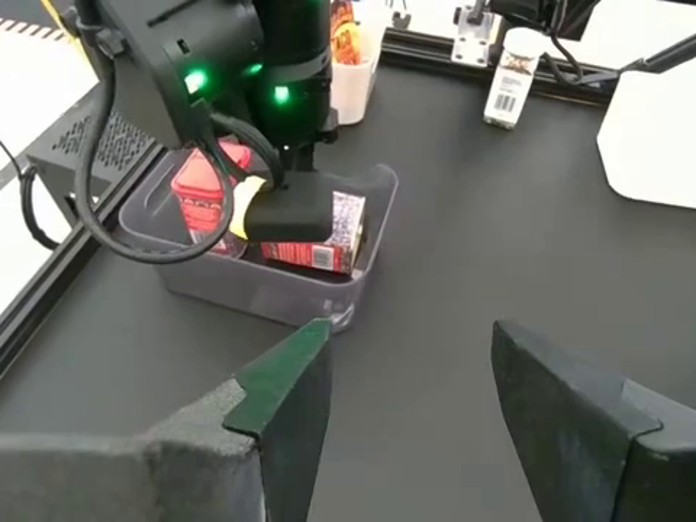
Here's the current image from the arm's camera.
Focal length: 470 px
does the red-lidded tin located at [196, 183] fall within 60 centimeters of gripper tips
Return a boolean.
True
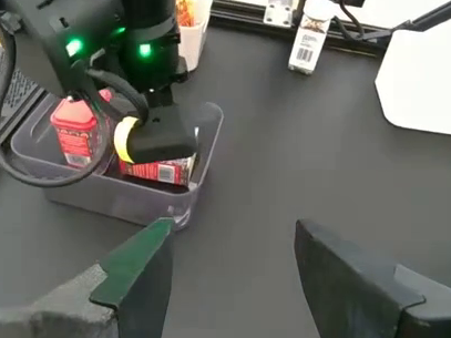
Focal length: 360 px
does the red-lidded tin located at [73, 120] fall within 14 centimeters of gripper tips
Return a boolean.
False
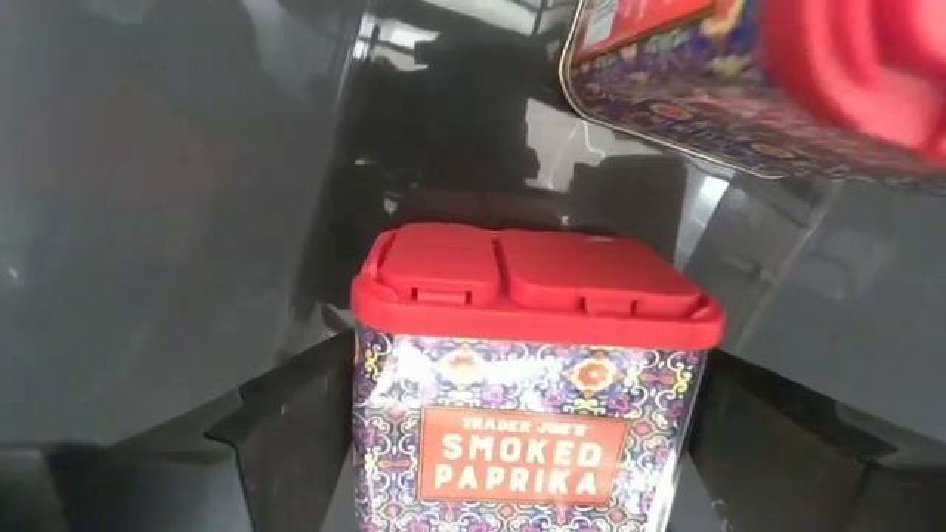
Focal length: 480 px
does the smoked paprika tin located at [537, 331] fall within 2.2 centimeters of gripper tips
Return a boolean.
False
